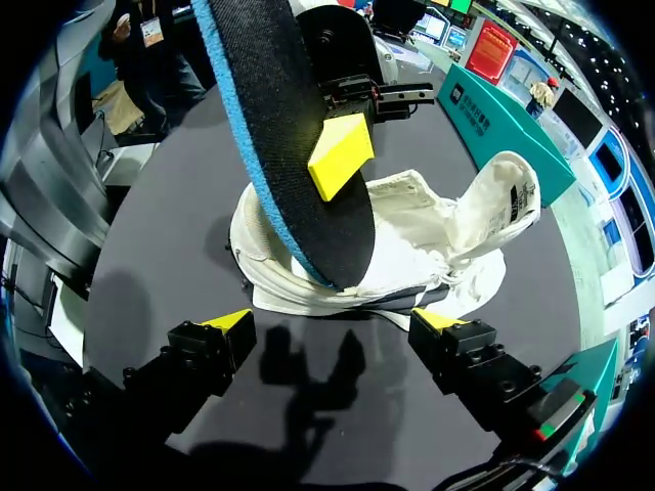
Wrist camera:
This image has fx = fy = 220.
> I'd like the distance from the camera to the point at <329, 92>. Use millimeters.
About 131 millimeters.
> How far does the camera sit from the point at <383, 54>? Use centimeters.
About 16.6 centimeters.
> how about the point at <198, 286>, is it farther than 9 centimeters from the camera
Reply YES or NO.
YES.
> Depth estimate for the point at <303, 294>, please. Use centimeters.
About 13.4 centimeters.
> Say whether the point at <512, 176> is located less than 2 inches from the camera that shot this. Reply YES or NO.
NO.
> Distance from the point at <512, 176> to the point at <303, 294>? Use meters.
About 0.161 meters.
